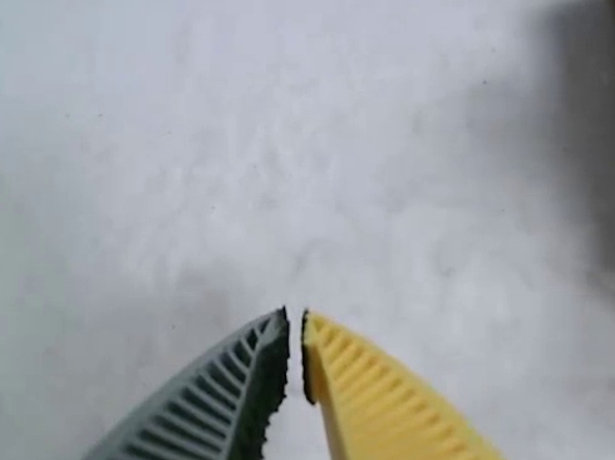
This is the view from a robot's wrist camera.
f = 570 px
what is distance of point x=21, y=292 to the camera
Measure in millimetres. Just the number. 195
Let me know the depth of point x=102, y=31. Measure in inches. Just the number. 9.7
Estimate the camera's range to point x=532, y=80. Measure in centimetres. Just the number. 22.2
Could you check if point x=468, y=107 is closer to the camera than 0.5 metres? yes
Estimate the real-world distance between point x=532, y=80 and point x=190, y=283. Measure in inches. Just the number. 6.1
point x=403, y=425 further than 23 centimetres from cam no
